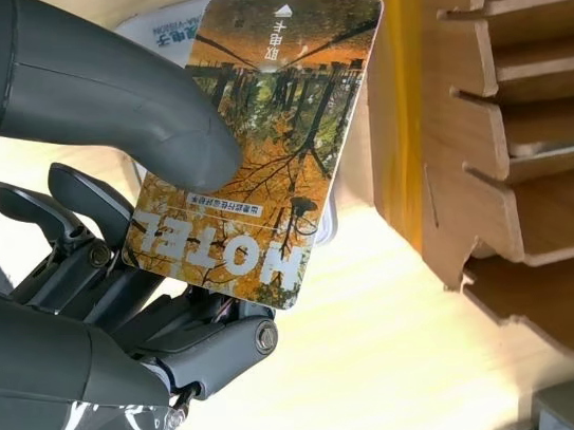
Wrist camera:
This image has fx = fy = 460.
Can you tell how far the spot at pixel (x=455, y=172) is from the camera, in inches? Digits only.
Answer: 7.1
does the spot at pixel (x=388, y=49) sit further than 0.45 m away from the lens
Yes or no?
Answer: No.
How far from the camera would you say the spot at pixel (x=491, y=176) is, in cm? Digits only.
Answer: 16.4
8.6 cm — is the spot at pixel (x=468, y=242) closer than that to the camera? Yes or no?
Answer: No.
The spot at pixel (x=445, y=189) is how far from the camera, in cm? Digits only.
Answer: 18.9
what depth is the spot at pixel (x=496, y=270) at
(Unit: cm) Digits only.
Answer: 19.5
